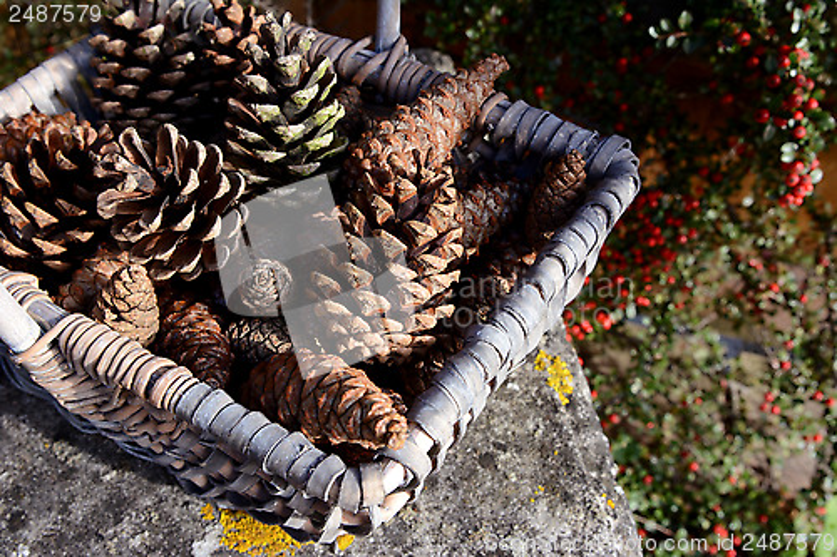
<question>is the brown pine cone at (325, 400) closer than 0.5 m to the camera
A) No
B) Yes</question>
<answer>B)</answer>
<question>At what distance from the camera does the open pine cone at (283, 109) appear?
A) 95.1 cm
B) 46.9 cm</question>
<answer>B)</answer>
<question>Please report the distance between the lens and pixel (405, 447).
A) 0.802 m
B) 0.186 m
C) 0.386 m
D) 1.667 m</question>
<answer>C)</answer>
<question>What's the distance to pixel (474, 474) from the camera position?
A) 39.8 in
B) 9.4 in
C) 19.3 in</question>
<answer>C)</answer>
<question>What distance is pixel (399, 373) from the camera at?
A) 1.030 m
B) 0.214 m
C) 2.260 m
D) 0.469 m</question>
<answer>D)</answer>
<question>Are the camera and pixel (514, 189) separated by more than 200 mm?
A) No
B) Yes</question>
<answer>B)</answer>
